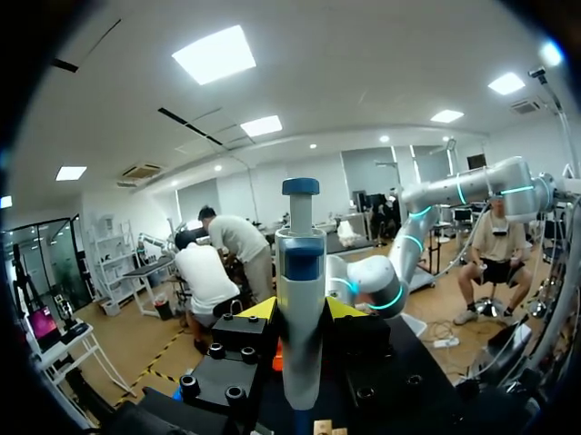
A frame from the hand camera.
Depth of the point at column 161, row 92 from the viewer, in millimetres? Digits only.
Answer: 1266
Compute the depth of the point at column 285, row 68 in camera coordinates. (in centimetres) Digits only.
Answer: 153
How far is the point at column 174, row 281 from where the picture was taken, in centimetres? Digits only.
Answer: 175
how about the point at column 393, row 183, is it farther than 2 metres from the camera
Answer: yes
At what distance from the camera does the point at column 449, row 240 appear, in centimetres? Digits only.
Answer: 312
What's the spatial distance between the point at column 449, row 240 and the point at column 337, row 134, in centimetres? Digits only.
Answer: 334
